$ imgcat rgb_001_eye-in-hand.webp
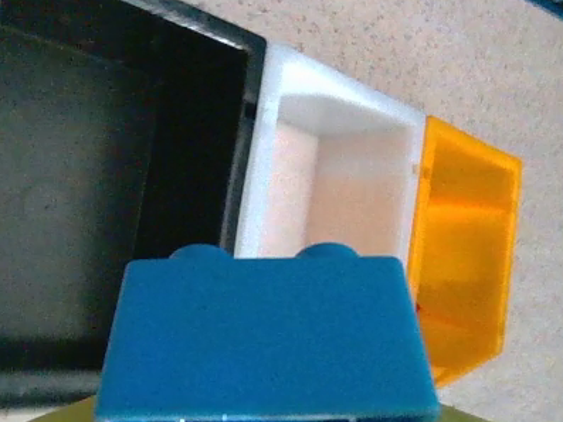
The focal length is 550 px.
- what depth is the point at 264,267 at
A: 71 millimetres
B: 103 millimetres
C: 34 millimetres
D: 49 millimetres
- A
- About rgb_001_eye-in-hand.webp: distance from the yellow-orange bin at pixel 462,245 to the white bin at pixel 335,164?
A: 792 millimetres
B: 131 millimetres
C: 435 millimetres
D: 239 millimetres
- B
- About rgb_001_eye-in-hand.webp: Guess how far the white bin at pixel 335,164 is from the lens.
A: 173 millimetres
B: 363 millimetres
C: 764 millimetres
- B
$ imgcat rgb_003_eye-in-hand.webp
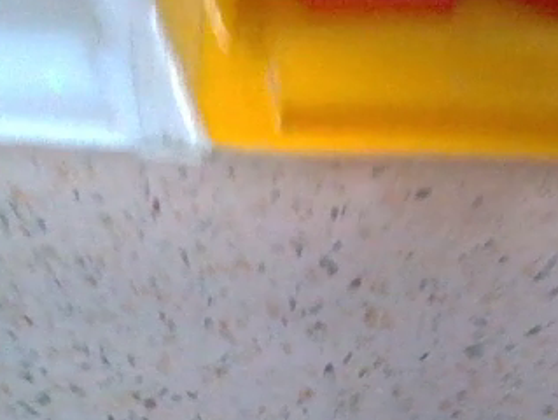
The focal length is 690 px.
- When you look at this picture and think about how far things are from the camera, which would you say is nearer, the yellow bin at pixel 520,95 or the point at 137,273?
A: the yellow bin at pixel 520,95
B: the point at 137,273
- A
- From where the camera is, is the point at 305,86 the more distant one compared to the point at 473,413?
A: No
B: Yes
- A
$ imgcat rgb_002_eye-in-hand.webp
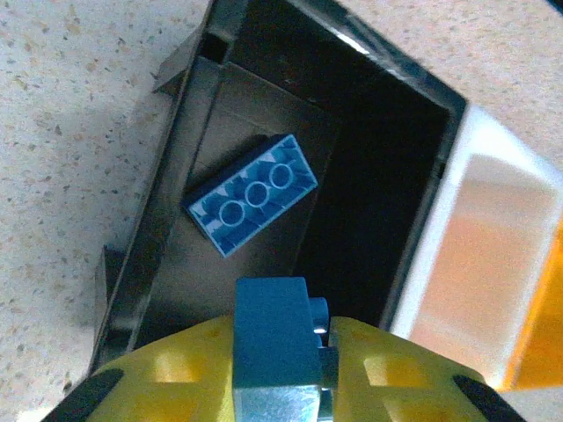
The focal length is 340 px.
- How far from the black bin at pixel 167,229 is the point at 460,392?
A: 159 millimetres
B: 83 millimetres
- B
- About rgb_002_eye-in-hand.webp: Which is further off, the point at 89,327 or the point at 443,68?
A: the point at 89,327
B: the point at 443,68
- B
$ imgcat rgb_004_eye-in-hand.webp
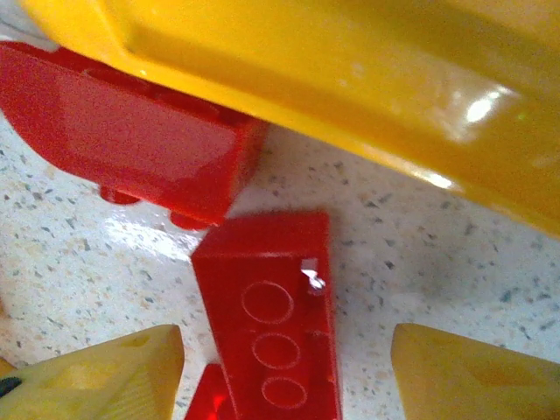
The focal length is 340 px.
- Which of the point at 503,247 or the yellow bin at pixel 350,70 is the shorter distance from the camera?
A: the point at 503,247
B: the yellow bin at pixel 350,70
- B
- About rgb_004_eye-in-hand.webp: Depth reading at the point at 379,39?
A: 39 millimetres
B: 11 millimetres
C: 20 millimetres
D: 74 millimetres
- A
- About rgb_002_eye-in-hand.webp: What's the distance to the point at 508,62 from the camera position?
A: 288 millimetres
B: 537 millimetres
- A
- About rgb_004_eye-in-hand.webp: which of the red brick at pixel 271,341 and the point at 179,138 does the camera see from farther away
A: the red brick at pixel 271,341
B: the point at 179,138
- A
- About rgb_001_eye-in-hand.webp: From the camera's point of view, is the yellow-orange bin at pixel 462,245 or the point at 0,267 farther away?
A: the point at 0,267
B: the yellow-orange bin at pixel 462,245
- B
